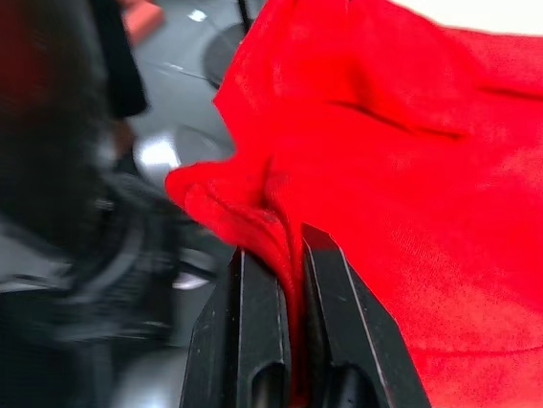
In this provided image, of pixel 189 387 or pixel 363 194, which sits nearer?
pixel 189 387

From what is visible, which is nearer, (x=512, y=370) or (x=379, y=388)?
(x=379, y=388)

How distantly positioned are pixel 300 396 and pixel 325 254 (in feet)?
0.084

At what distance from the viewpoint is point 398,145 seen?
142 millimetres

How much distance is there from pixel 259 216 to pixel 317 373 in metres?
0.031

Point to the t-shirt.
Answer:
(433, 188)

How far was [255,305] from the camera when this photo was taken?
0.063 m

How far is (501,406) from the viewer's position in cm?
9.9

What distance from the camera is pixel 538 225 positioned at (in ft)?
0.409

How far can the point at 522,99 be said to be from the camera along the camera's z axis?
18.2 cm

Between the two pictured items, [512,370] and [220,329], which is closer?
[220,329]

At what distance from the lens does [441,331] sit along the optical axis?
0.101 metres

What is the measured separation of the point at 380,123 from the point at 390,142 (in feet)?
0.033

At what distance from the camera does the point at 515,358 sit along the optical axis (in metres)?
0.101

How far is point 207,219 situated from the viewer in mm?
86

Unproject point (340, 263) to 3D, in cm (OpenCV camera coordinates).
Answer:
(1.3, 1.1, 7.1)

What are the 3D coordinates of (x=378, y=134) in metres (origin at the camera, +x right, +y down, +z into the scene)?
(0.040, -0.026, 0.143)
